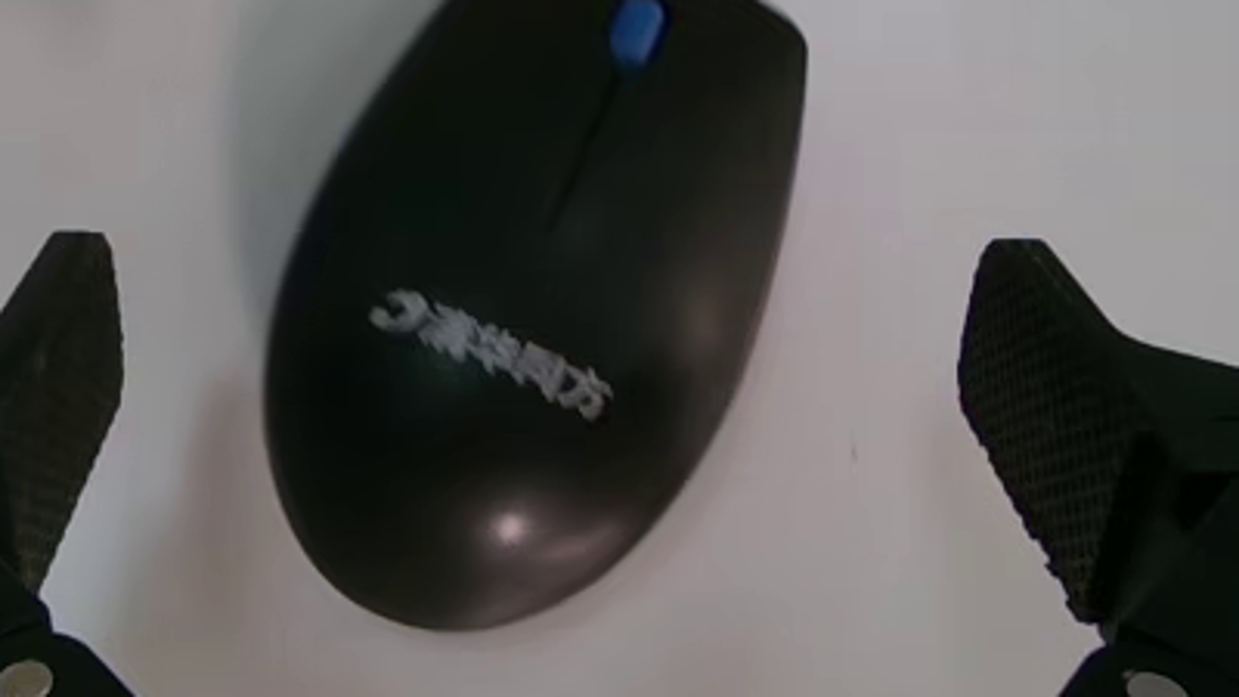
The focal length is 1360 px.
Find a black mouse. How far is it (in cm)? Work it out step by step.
Position in the image: (540, 243)
Edge pixels: (321, 193), (735, 381)
Size in pixels = sqrt((735 - 321)**2 + (381 - 193)**2) = 455 px
Actual size ~ 5.6 cm
Distance = focal length * actual size / size in pixels = 1360 * 5.6 / 455 = 16.7 cm
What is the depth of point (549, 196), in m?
0.165
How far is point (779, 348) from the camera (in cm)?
19.6
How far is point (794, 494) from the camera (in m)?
0.187
